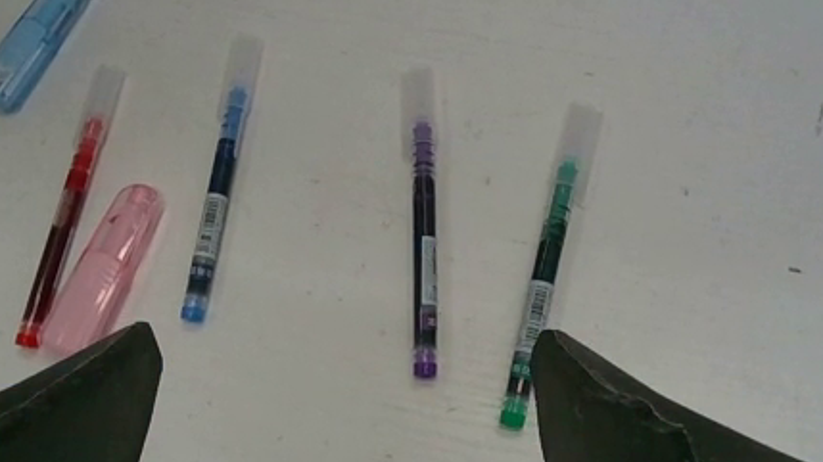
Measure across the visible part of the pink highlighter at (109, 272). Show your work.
Physical span: about 2.7 cm
Edges: (79, 258), (132, 284)
Span in the image = sqrt((132 - 79)^2 + (284 - 258)^2) = 59 px
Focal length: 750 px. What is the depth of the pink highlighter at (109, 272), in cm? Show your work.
Distance from the camera = focal length * physical span / span in the image = 750 * 2.7 / 59 = 34.3 cm
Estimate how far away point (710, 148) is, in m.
0.316
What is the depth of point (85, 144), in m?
0.363
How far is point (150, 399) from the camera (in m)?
0.147
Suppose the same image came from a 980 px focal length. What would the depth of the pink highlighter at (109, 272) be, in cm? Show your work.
Distance from the camera = focal length * physical span / span in the image = 980 * 2.7 / 59 = 44.8 cm
